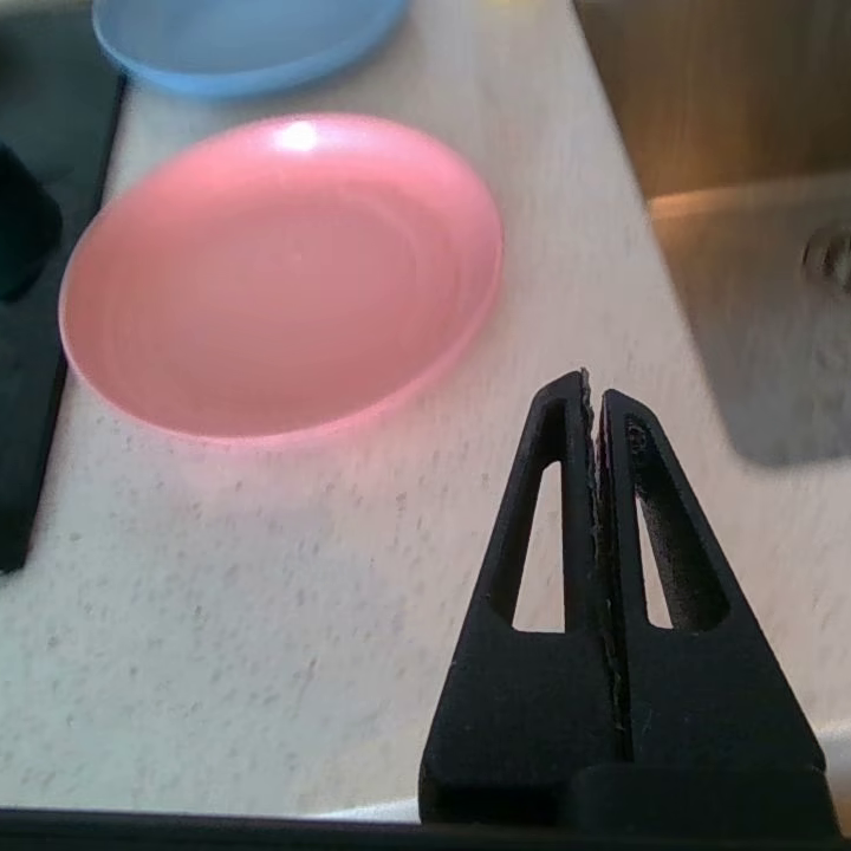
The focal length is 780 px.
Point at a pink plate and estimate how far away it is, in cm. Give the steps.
Pixel: (280, 285)
Opposite edges: (69, 360), (492, 200)
Apparent span = √((492 - 69)² + (360 - 200)²) = 452 px
Real span ≈ 20.0 cm
Depth = focal length · real span / apparent span = 780 · 20.0 / 452 = 34.5 cm
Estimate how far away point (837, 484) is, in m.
0.308
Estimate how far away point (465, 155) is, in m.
0.423
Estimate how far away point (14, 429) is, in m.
0.343
